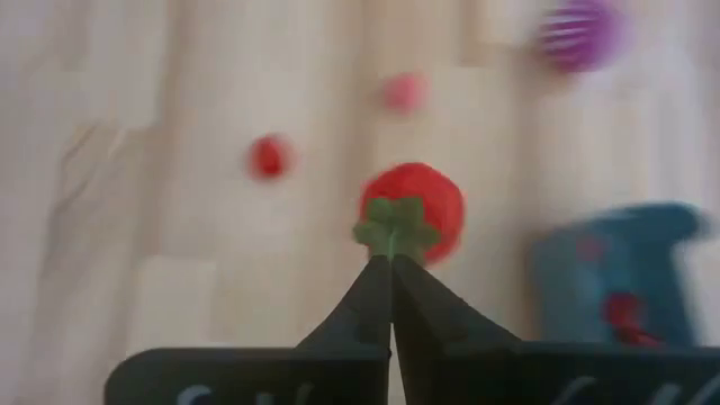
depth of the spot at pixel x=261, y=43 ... 24.6 centimetres
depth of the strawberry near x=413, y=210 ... 11.9 centimetres
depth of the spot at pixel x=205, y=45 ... 23.8 centimetres
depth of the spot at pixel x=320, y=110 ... 24.8 centimetres
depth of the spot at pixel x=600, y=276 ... 27.3 centimetres
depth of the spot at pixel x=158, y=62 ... 22.9 centimetres
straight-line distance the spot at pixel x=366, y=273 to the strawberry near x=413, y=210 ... 3.6 centimetres
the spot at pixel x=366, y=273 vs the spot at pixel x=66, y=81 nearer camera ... the spot at pixel x=366, y=273
